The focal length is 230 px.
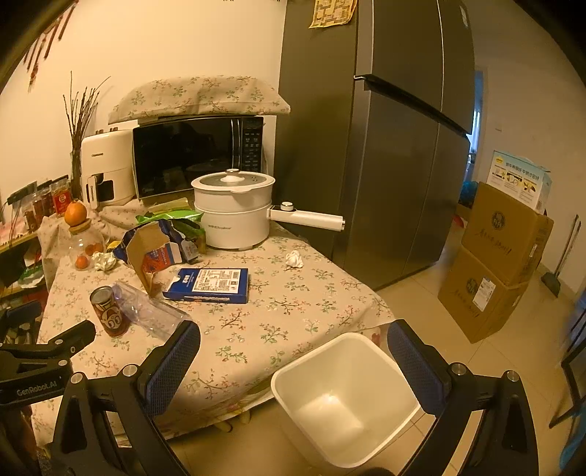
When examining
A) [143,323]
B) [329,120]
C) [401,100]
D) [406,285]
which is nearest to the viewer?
[143,323]

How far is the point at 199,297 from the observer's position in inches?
16.25

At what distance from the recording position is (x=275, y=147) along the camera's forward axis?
40.50 inches

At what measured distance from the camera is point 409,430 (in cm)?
44.3

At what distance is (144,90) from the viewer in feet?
1.369

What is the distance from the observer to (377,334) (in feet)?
1.602

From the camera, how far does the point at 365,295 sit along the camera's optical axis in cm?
47.8

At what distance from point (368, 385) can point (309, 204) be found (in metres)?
0.662

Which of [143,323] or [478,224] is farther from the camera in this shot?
[478,224]

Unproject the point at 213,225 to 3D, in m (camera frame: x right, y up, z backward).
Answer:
(-0.209, 0.084, -0.553)

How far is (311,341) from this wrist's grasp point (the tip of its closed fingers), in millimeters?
270

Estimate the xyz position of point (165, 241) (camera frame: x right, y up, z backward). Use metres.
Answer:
(-0.303, 0.037, -0.468)

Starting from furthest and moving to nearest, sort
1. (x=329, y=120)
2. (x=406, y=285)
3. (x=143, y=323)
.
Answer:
(x=406, y=285), (x=329, y=120), (x=143, y=323)

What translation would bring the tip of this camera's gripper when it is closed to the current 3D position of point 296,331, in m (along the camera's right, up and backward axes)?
(0.002, -0.093, -0.252)

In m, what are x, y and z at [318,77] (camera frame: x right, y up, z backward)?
(0.087, 0.644, -0.613)

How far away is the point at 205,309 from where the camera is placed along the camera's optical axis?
1.333 ft

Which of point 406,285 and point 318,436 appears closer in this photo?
point 318,436

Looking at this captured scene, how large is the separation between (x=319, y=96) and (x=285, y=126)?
286 millimetres

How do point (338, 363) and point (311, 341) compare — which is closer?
point (311, 341)

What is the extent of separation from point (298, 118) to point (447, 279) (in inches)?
38.73

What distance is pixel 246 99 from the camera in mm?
589

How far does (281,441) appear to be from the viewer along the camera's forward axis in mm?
431

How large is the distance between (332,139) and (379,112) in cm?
18.9

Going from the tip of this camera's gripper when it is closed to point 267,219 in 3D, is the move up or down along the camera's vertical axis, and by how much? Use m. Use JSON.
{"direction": "up", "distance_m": 0.143}

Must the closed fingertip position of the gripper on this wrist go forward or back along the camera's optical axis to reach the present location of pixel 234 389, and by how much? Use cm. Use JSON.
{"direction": "forward", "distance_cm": 17.3}

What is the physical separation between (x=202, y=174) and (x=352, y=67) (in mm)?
589

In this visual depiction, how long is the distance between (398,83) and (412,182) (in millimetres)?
367
